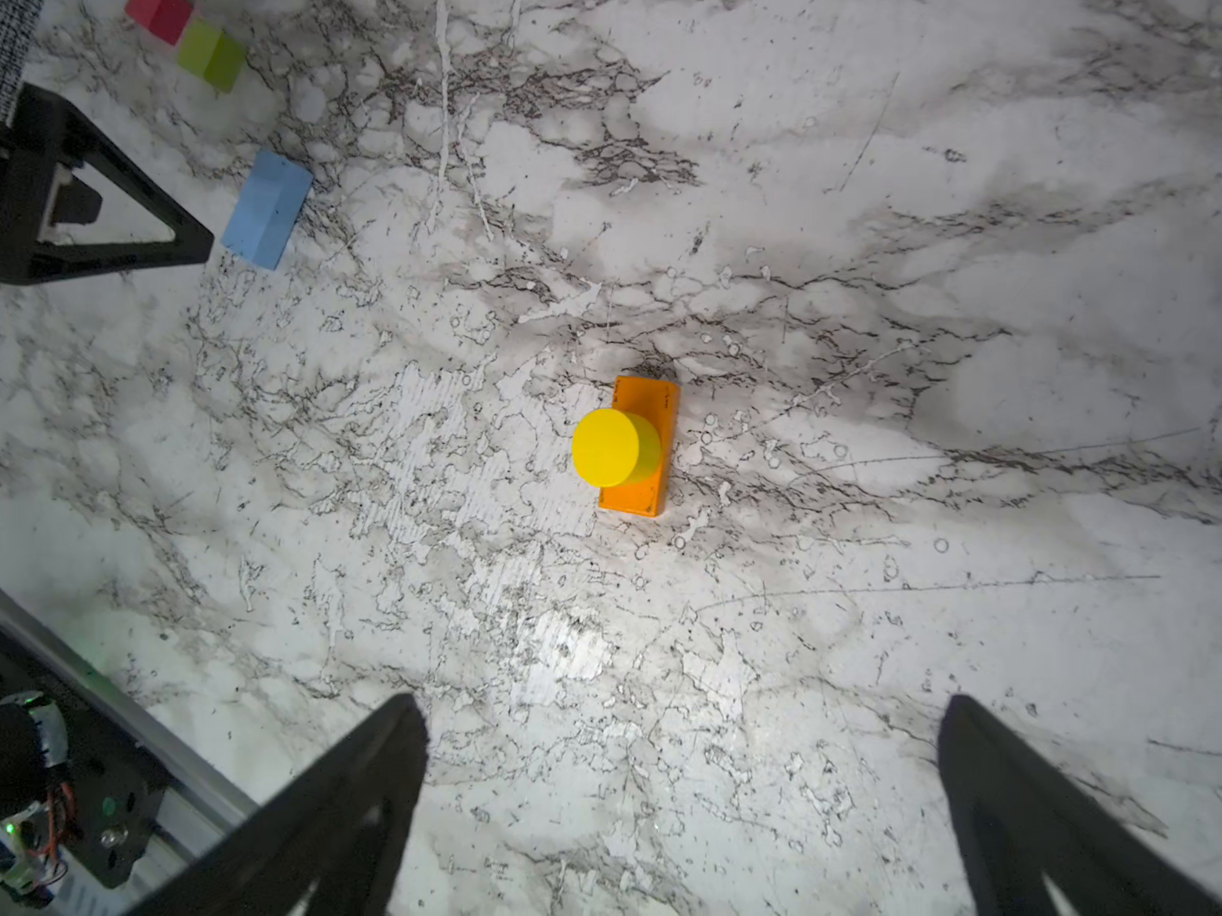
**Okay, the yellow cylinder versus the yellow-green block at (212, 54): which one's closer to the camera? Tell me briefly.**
the yellow cylinder

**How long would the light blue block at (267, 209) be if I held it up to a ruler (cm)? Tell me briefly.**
I'd say 6.1 cm.

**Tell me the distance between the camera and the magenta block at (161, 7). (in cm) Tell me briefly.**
34.2 cm.

